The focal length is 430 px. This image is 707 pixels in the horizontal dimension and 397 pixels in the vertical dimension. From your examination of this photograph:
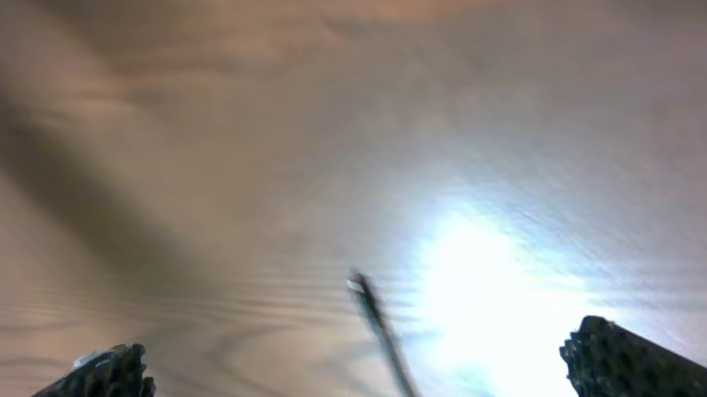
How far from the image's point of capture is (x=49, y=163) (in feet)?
1.171

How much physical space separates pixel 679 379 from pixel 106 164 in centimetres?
36.7

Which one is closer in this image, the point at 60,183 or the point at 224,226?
the point at 224,226

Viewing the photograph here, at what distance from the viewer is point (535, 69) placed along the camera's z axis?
0.212 meters

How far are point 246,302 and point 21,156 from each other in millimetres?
245

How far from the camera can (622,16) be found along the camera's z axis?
194 mm

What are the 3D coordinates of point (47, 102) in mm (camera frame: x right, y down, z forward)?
(-246, -77, 337)

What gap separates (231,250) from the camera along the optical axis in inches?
12.34

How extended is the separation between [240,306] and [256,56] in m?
0.184

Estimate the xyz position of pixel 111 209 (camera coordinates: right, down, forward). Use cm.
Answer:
(-19.9, 0.9, 34.7)

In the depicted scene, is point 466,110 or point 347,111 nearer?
point 466,110

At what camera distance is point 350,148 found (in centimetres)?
25.7

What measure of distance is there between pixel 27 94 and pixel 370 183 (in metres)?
0.298

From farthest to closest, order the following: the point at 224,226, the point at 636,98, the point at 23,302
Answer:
the point at 23,302
the point at 224,226
the point at 636,98

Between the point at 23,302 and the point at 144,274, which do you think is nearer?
the point at 144,274

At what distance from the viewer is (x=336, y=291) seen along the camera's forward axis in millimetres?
291

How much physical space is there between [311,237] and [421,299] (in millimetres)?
81

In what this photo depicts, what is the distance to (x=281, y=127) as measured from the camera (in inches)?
10.61

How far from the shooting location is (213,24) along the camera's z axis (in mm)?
266

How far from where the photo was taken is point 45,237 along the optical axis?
1.277 feet

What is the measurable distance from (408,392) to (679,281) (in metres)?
0.174

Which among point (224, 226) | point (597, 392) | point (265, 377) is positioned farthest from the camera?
point (265, 377)

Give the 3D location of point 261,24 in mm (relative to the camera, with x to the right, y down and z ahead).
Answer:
(-54, -103, 255)
